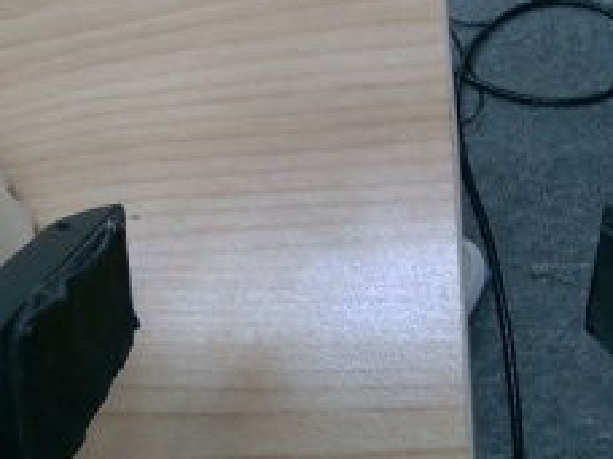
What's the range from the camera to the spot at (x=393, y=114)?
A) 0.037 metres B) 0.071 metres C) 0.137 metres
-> C
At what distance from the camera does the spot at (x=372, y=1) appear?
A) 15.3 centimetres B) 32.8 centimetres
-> A
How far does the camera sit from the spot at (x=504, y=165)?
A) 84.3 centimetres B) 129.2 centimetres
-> A
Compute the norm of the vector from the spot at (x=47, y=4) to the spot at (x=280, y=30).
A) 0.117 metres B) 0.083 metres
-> B
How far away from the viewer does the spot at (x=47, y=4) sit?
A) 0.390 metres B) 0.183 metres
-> B
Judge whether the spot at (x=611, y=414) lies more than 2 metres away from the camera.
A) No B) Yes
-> A
